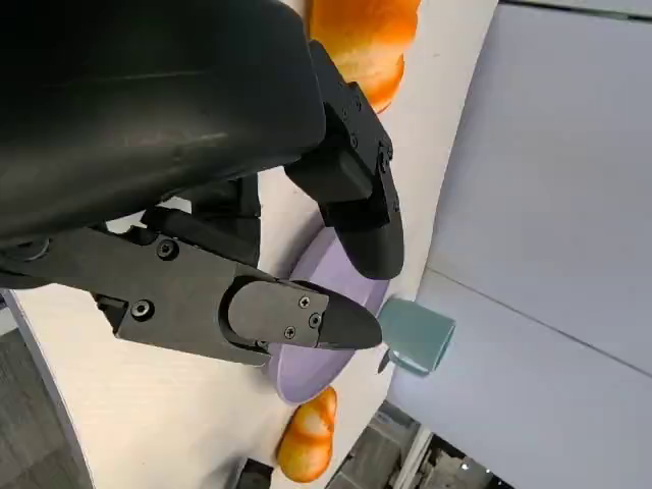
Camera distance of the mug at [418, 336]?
55.0 cm
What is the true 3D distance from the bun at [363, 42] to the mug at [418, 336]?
42.3 cm
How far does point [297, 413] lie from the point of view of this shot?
45.0 cm
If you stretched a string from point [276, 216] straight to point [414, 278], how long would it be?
44.5 cm
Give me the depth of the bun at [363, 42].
21.2 cm
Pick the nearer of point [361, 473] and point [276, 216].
point [276, 216]
